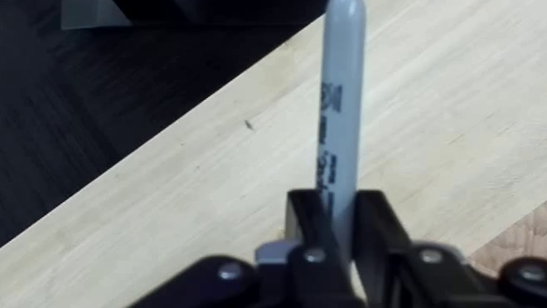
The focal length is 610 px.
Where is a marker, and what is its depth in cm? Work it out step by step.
Location: (346, 11)
Edges: (319, 124), (360, 127)
Size in pixels = √((360 − 319)² + (127 − 124)²) = 41 px
Actual size ≈ 1.1 cm
Distance = focal length × actual size / size in pixels = 610 × 1.1 / 41 = 16.4 cm
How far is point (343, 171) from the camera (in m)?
0.167
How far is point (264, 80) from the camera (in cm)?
34.1
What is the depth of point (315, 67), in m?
0.339
